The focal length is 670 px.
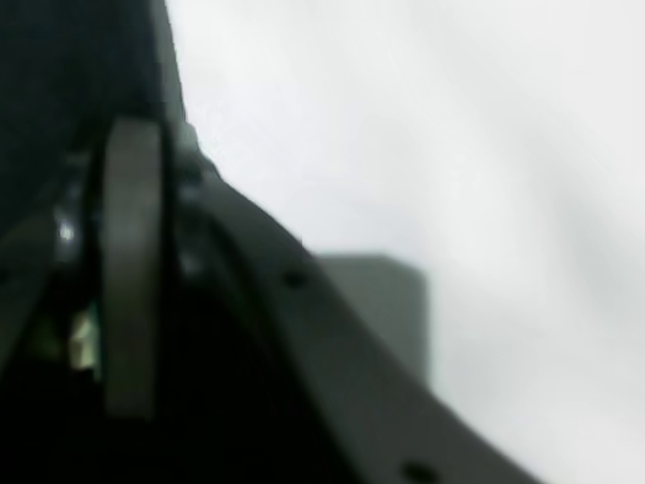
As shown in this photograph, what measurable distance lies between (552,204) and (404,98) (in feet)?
0.14

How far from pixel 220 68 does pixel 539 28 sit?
76mm

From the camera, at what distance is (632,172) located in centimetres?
18.2

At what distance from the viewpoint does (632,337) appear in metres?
0.18

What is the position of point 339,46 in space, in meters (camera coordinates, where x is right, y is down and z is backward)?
(0.003, -0.048, -0.170)

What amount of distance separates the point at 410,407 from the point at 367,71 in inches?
4.59

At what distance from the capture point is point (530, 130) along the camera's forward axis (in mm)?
178

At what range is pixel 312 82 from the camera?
0.17 m

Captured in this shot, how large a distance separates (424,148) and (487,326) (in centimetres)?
4.6

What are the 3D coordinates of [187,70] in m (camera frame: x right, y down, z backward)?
(-0.033, -0.042, -0.162)

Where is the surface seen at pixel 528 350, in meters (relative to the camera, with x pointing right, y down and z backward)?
(0.047, 0.026, -0.182)

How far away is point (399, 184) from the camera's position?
17.5 cm

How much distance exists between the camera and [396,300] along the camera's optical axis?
6.96 inches

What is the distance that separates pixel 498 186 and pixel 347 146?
0.04 metres

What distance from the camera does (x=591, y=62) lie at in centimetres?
17.9

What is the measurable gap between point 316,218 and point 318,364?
0.332ft

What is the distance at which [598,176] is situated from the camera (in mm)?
181

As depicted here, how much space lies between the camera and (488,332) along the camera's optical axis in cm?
18.0
